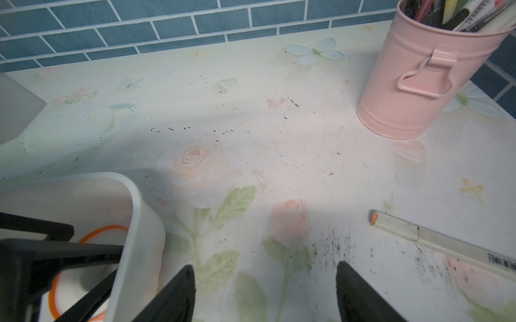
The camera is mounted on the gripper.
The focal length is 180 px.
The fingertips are 0.087 meters off the table.
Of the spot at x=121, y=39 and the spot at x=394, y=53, the spot at x=394, y=53 is higher.
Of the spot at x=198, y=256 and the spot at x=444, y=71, the spot at x=444, y=71 is higher.
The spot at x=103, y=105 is 0.000 meters above the table.
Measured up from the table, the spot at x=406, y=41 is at 0.103 meters.
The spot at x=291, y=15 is 0.025 meters above the table.
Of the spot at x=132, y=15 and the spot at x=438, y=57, the spot at x=132, y=15 is lower.
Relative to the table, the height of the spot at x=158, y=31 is 0.027 meters.
